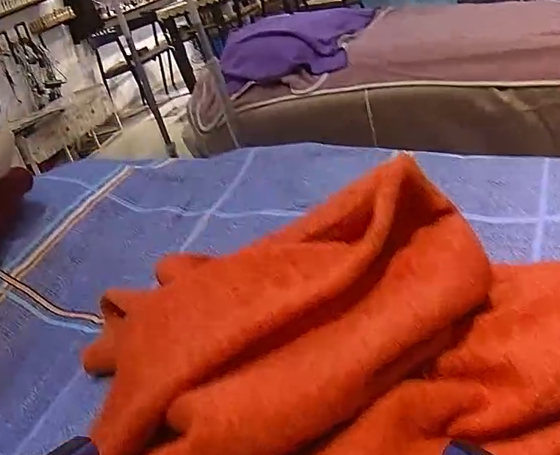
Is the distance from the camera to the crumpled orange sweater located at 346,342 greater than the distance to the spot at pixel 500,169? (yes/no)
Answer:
No.
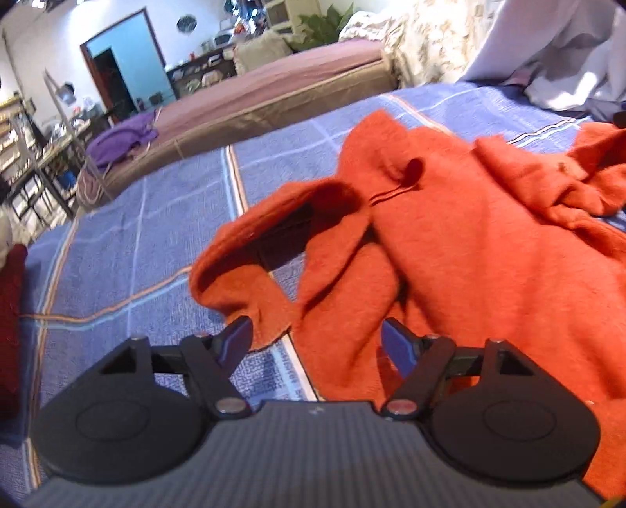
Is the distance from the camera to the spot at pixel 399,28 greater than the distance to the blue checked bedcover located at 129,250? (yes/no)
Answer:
Yes.
